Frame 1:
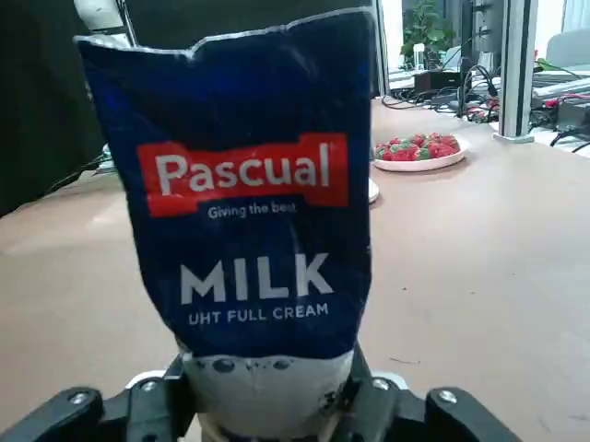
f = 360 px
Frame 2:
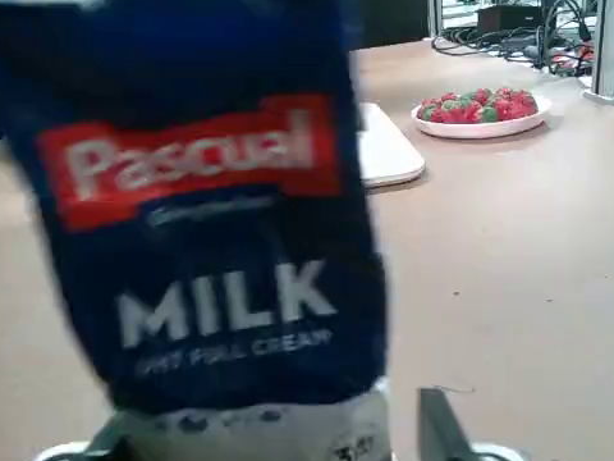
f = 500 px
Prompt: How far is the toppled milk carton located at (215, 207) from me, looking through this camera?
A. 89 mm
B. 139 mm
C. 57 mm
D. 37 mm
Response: A

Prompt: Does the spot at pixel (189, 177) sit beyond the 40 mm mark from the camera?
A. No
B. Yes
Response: B

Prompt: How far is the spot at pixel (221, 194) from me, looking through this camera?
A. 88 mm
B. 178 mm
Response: A

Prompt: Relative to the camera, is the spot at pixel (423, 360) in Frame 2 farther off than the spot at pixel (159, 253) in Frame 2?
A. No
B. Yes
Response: B

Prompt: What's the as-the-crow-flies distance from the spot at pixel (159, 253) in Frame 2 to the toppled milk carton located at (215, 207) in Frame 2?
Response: 13 mm

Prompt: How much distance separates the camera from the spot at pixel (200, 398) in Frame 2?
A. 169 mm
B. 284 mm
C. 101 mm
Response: C

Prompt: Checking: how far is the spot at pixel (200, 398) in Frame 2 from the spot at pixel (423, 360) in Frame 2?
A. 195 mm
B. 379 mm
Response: A

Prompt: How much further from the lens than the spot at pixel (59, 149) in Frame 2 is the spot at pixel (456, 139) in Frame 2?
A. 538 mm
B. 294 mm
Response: A

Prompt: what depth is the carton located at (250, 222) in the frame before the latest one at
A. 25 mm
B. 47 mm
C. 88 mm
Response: C

